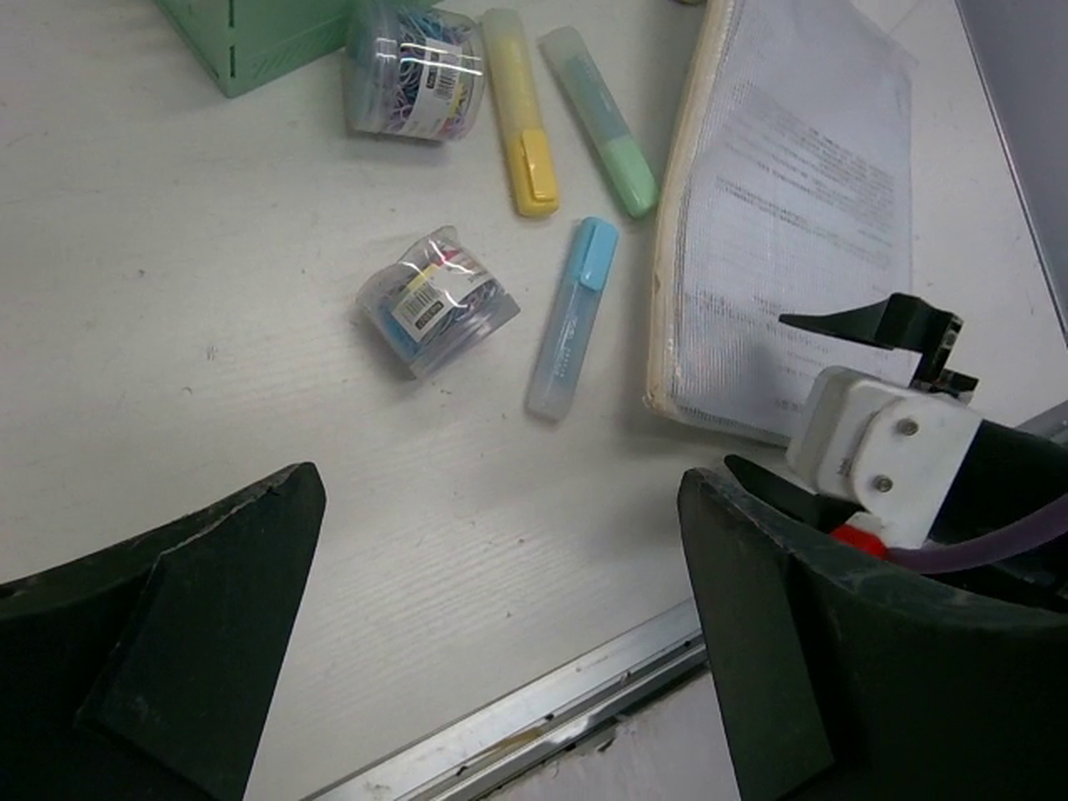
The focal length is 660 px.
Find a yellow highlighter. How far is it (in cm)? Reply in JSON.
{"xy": [524, 137], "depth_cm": 35.5}
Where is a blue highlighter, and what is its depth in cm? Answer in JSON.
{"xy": [554, 382], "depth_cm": 35.3}
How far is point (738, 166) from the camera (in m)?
0.406
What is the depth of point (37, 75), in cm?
28.1
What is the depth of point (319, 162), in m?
0.325
